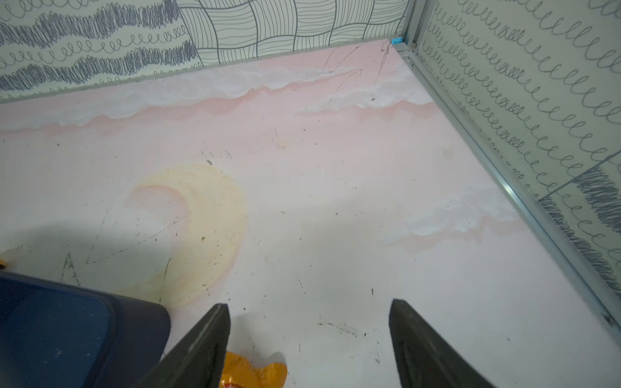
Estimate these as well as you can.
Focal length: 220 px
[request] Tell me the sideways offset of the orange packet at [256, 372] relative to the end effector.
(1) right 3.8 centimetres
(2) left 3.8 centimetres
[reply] 2
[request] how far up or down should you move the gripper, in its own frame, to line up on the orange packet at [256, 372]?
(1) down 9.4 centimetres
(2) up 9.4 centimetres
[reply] 1
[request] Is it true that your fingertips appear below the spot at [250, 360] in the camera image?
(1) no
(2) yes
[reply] 1
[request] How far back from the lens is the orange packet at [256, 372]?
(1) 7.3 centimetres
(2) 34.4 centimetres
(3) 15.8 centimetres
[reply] 3
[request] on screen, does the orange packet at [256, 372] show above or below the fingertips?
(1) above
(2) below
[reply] 2
